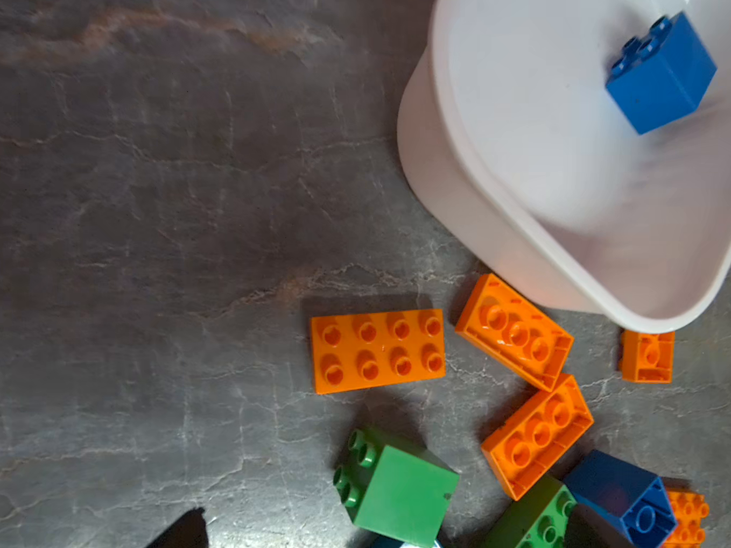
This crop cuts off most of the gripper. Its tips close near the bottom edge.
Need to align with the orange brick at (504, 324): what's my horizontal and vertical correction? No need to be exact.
right by 62 millimetres, then up by 2 millimetres
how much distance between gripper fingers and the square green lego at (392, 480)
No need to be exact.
55 millimetres
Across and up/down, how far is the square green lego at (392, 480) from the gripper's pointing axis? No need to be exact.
right by 4 millimetres, then down by 33 millimetres
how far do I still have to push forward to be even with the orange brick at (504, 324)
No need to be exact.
105 millimetres
